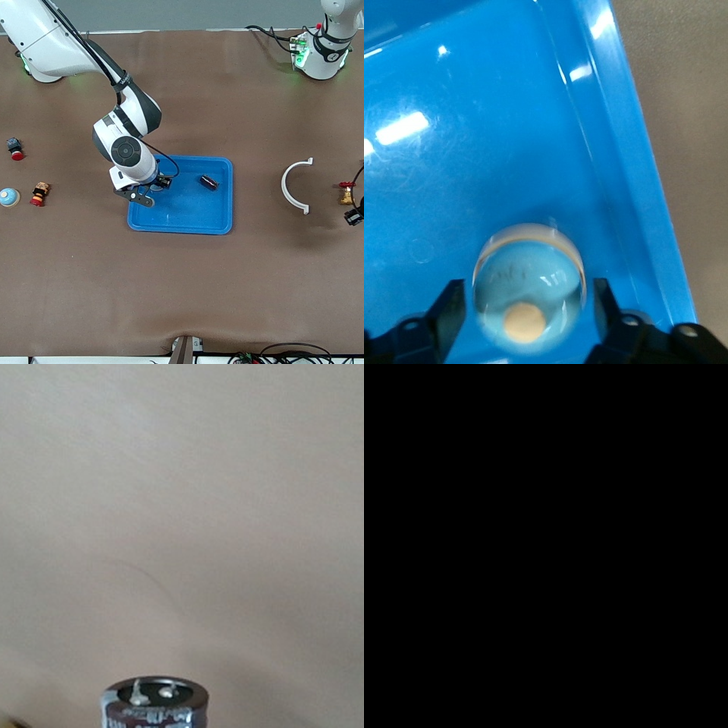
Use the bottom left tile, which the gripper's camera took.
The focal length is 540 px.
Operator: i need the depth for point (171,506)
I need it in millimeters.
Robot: roughly 242 millimeters
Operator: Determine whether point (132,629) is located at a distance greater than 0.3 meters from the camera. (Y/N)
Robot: N
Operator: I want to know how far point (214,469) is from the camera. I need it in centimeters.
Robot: roughly 23.9 centimeters
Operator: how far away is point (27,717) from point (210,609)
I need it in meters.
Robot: roughly 0.104 meters
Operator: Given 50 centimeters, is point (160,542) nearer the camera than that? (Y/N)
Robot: Y
